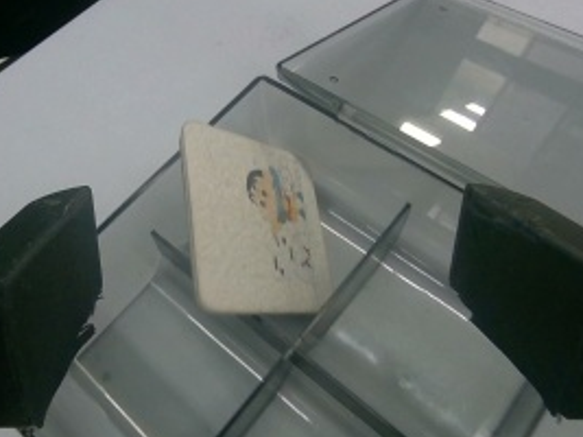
When the surface at (527,9) and the surface at (359,213) are compared by distance to the camera, the closer is the surface at (359,213).
From the viewpoint of this photo, the surface at (282,411) is 14.9 cm away.
A string stretched from the surface at (359,213) to the surface at (337,49) would measure 9.1 cm.
Between the surface at (282,411) and the surface at (12,335), the distance is 10.3 cm.
